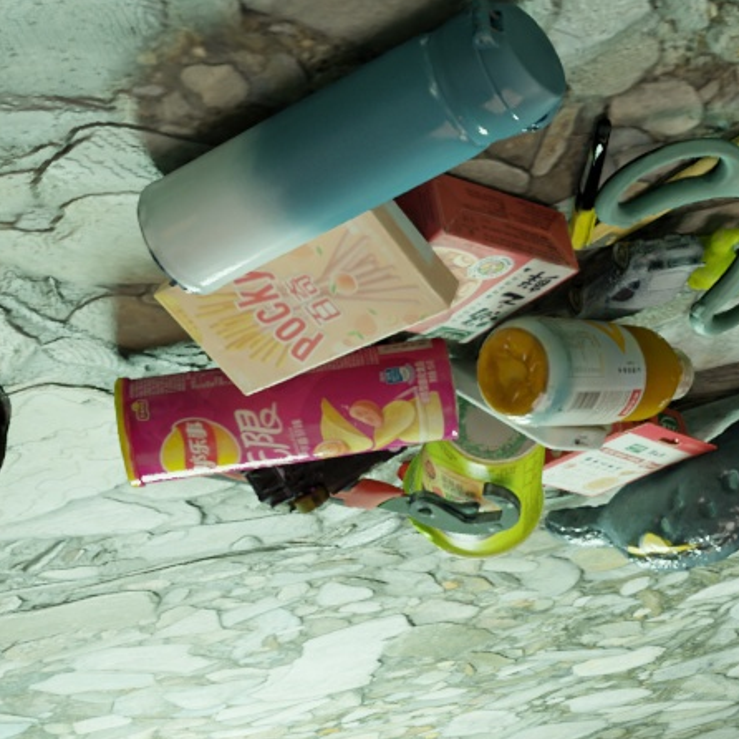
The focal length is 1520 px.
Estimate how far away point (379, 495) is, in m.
1.083
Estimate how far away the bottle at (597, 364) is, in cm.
98.6
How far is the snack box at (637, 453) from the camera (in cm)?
123.7
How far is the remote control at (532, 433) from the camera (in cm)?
103.3
